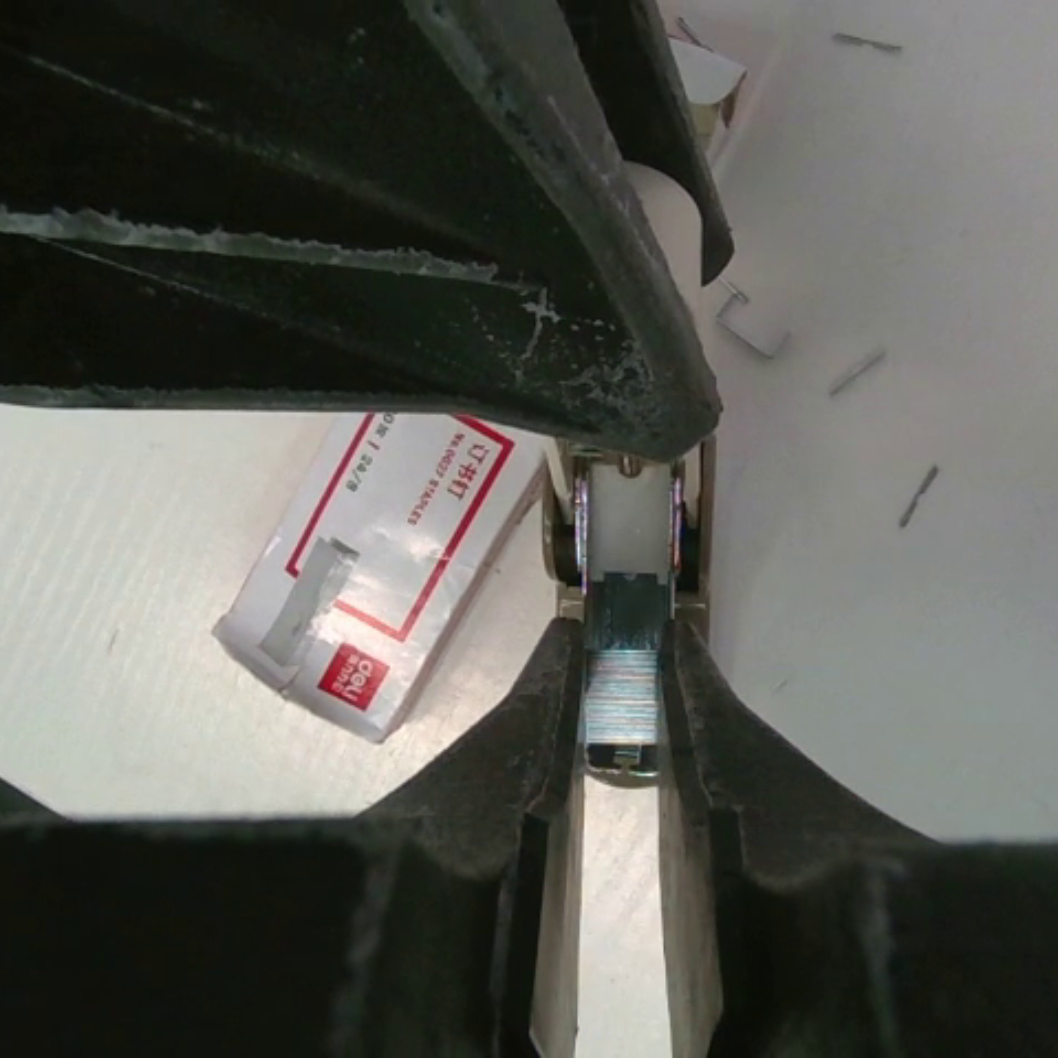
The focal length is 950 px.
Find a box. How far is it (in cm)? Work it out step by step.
Location: (417, 486)
Opposite edges: (295, 499), (468, 601)
Size in pixels = √((468 − 295)² + (601 − 499)²) = 201 px
True size ≈ 3.7 cm
Depth = focal length × true size ÷ size in pixels = 950 × 3.7 ÷ 201 = 17.5 cm
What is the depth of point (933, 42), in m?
0.17
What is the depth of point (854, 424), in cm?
17.2
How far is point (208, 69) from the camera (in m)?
0.07
